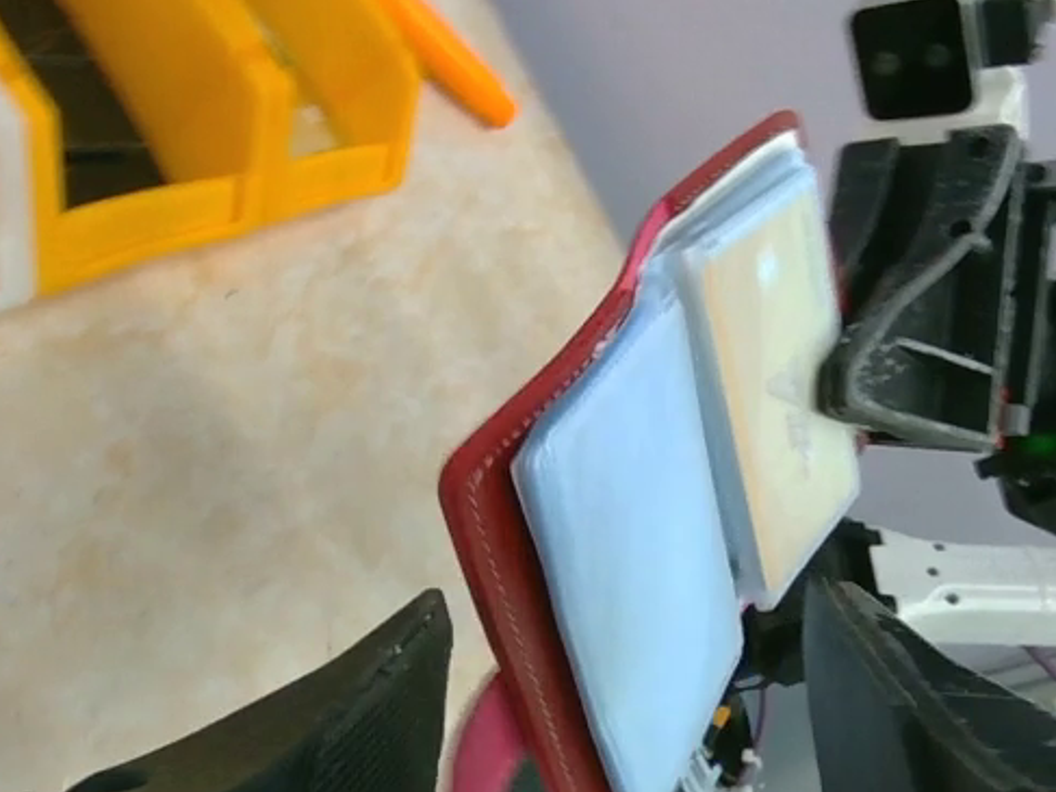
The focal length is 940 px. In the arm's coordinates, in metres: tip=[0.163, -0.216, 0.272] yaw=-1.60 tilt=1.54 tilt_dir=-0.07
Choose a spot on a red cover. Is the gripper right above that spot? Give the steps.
Red cover: pixel (501, 569)
Where the gripper would land: (547, 642)
Offset right in the picture ≈ -0.014 m
Offset up in the picture ≈ 0.007 m
Picture right, in the arm's axes = (cos(yaw), sin(yaw)) = (cos(-1.60), sin(-1.60)) = (-0.029, -1.000)
Picture up, in the arm's axes = (-sin(yaw), cos(yaw)) = (1.000, -0.029)
Move = offset right * picture right + offset up * picture up = -0.014 * (-0.029, -1.000) + 0.007 * (1.000, -0.029) = (0.007, 0.014) m
Target = tip + move = (0.163, -0.216) + (0.007, 0.014) = (0.170, -0.202) m
Length of the move = sqrt(0.007^2 + 0.014^2) = 0.016 m
Lined up (within 0.02 m)? 0.016 < 0.02, so yes
